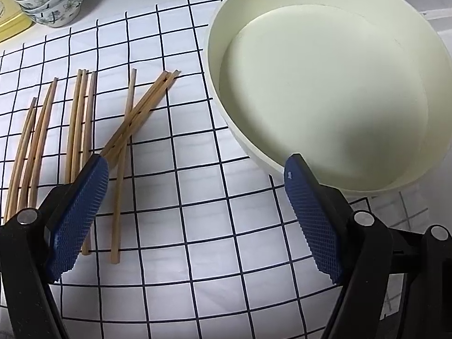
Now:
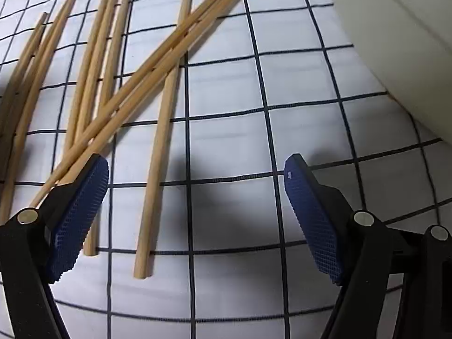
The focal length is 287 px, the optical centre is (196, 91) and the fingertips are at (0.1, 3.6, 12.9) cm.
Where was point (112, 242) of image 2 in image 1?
[97, 246]
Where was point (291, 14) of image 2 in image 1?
[196, 105]
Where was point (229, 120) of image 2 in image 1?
[157, 177]
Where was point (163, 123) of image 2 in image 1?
[120, 179]
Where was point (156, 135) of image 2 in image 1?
[116, 186]
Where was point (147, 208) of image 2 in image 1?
[115, 226]
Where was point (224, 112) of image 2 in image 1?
[153, 172]
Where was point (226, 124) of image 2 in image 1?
[155, 179]
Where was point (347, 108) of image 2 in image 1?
[224, 167]
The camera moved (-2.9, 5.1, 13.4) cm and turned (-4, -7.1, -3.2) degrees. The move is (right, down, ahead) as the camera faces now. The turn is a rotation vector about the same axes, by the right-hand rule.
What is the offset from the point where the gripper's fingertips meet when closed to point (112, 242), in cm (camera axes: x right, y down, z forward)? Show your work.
Same point in image 1: (97, 246)
Lens distortion: too large to triangulate
Depth ≈ 14.2 cm
Right of the camera ≈ -4.7 cm
Down from the camera ≈ 8.6 cm
Offset = (right, down, depth) - fingertips = (-4.7, 8.6, 14.2) - (0.1, 3.6, 12.9) = (-4.8, 5.0, 1.3) cm
Between the fingers? no
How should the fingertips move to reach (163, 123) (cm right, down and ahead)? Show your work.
Same point in image 1: (120, 179)
Lens distortion: too large to triangulate
Depth ≈ 17.2 cm
Right of the camera = (x - centre x) · depth / focal length = (163 - 196) · 17.2 / 287 = -2.0 cm
Down from the camera = (y - centre y) · depth / focal length = (123 - 91) · 17.2 / 287 = 1.9 cm
Offset = (right, down, depth) - fingertips = (-2.0, 1.9, 17.2) - (0.1, 3.6, 12.9) = (-2.1, -1.7, 4.3) cm
Between the fingers? no
